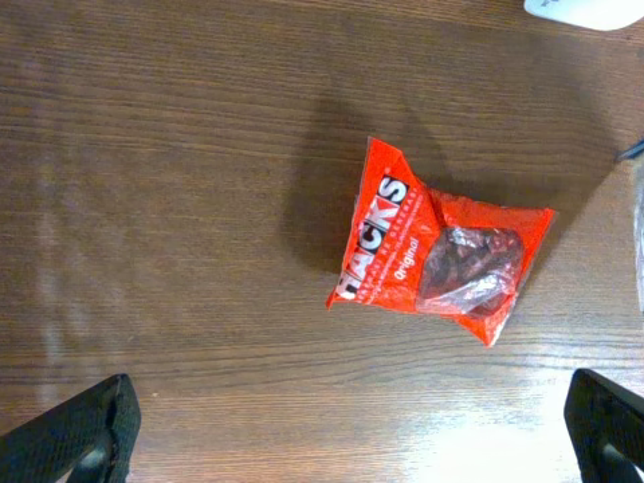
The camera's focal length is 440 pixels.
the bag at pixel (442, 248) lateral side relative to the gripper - right
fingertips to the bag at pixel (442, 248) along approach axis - 7.9 inches
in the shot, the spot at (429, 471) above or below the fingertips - below
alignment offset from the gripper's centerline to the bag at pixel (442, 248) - right by 2.4 inches, down by 2.6 inches
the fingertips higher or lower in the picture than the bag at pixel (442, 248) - lower
